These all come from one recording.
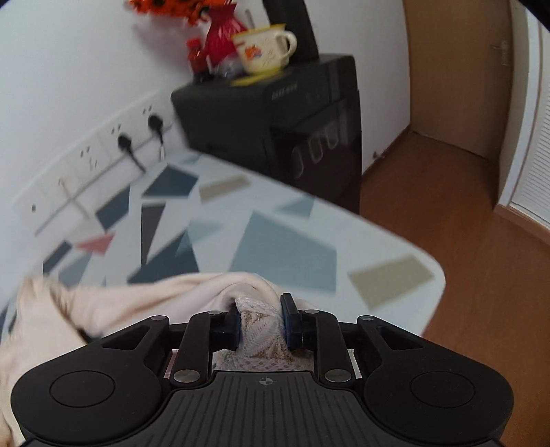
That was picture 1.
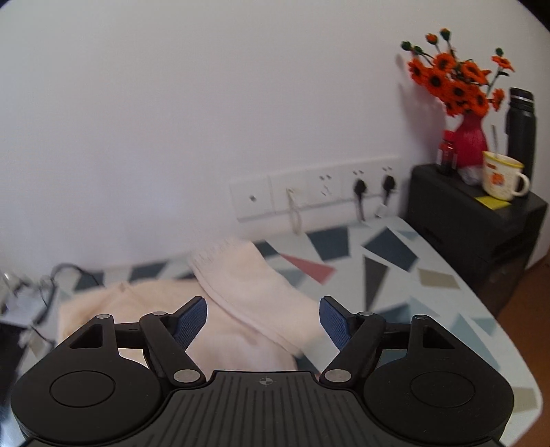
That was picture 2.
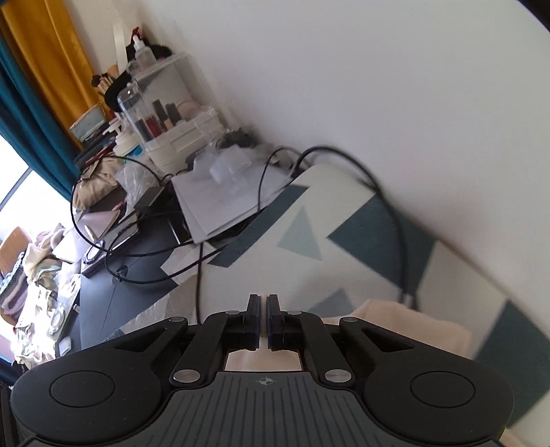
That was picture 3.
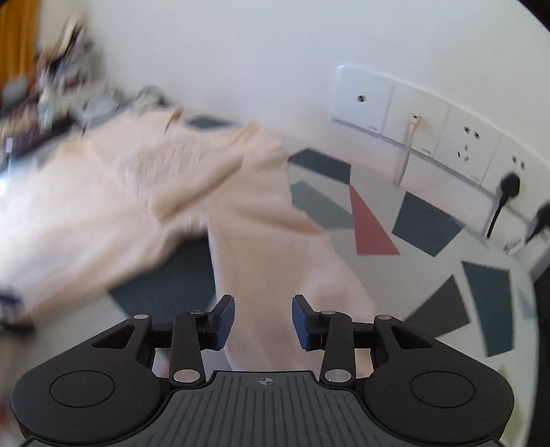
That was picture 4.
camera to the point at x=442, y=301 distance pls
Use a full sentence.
Along the camera's viewing axis, the point at x=442, y=301 is 213 mm out.
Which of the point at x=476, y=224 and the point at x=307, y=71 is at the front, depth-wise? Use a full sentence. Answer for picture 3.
Depth-wise, of the point at x=476, y=224 and the point at x=307, y=71, the nearer is the point at x=476, y=224.
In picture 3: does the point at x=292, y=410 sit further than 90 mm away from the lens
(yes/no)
No
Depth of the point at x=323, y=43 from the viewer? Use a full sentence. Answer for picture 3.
From the look of it, the point at x=323, y=43 is 160 mm from the camera.
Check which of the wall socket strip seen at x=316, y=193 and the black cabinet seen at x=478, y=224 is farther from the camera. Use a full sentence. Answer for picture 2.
Of the wall socket strip seen at x=316, y=193 and the black cabinet seen at x=478, y=224, the one sitting further away is the wall socket strip.
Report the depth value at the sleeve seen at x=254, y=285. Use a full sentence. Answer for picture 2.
The scene depth at the sleeve seen at x=254, y=285 is 400 mm.
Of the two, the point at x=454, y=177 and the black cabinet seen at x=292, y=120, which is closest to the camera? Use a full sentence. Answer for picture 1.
When the point at x=454, y=177 and the black cabinet seen at x=292, y=120 are compared by distance to the camera, the closer is the black cabinet seen at x=292, y=120.
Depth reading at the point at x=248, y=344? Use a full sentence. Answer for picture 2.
From where the picture was taken, the point at x=248, y=344 is about 320 mm away.
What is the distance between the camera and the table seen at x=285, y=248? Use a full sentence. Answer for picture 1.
From where the picture was taken, the table seen at x=285, y=248 is about 300 mm away.
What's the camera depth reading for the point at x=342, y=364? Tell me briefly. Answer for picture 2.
The point at x=342, y=364 sits 62 mm from the camera.
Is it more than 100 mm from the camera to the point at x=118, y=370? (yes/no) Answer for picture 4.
No
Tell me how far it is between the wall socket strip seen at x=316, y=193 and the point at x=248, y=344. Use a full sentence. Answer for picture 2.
The Euclidean distance from the wall socket strip seen at x=316, y=193 to the point at x=248, y=344 measures 383 mm.
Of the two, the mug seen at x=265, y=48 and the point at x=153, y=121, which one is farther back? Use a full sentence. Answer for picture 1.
Of the mug seen at x=265, y=48 and the point at x=153, y=121, the one with the larger depth is the point at x=153, y=121.
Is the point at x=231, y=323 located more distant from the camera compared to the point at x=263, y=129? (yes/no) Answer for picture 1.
No
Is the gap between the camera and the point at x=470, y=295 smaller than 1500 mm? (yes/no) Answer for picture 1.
Yes
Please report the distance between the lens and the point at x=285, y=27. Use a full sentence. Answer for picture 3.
The range from the camera to the point at x=285, y=27 is 177 mm.
